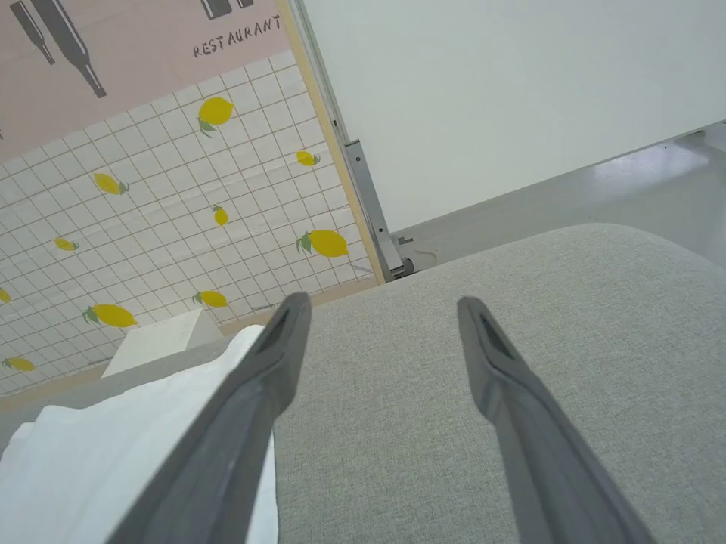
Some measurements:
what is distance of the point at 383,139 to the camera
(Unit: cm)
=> 97.8cm.
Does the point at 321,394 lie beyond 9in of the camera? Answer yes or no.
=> Yes.
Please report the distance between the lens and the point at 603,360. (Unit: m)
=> 0.269m.
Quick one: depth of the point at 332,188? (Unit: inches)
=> 33.3in.
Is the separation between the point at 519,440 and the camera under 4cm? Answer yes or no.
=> No.
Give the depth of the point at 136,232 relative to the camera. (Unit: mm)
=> 855mm.
